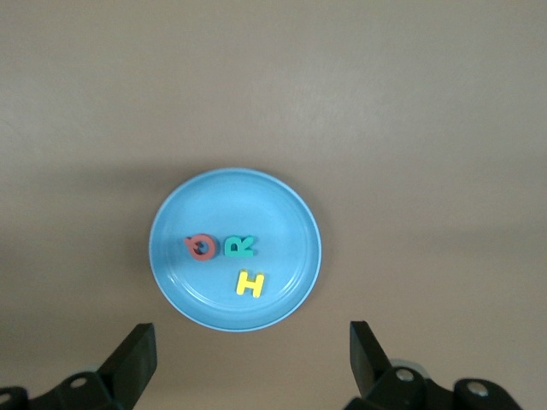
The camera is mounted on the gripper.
**The blue plate seen at 282,213 — left of the gripper or not?**
no

**distance from camera to the blue plate seen at 282,213 (mm)?**
around 387 millimetres

